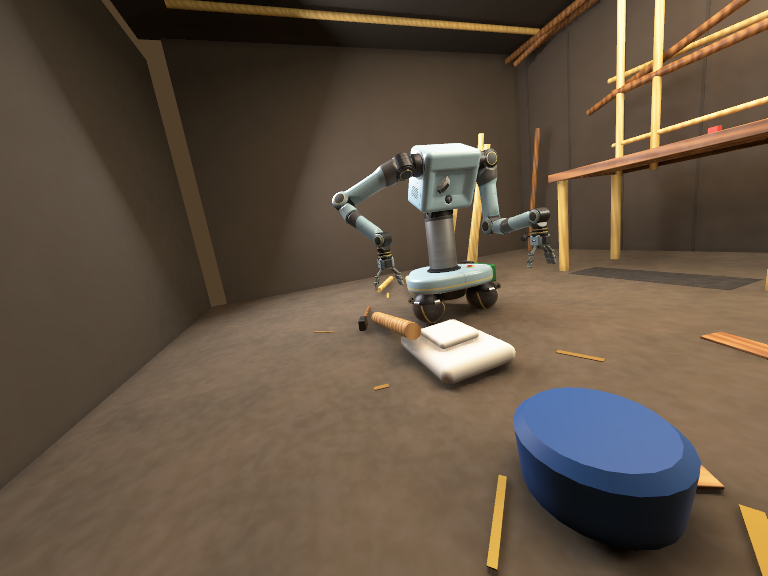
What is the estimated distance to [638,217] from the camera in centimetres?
280.1

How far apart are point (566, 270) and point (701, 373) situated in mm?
1712

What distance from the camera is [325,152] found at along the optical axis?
3.186m

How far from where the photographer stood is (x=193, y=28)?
2557 millimetres

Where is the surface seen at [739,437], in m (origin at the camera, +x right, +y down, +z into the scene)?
(0.761, 0.320, 0.626)

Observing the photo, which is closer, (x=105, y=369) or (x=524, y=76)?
(x=105, y=369)

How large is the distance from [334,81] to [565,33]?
2.508 m

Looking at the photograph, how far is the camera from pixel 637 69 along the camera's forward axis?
2380 mm

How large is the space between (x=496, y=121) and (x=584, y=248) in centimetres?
195.0

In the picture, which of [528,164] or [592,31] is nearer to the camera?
[592,31]

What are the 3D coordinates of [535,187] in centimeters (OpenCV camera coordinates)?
(188.1, -124.8, 363.2)

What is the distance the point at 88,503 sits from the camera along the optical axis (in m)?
0.699

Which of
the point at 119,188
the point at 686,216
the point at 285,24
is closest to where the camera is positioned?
the point at 119,188

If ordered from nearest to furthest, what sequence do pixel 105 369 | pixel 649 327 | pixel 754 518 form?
pixel 754 518
pixel 649 327
pixel 105 369

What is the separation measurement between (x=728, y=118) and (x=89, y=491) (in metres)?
3.965

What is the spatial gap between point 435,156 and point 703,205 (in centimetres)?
253.4

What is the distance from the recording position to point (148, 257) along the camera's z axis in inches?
74.54

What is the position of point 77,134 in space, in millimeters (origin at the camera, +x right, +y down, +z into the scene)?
(-1492, -747, 1424)

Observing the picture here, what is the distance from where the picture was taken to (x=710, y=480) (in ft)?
1.742

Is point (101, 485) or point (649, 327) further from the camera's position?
point (649, 327)

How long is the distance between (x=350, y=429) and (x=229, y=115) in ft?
10.624

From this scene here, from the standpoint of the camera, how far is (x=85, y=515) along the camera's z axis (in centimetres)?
66.6

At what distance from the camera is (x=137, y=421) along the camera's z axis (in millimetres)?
1035
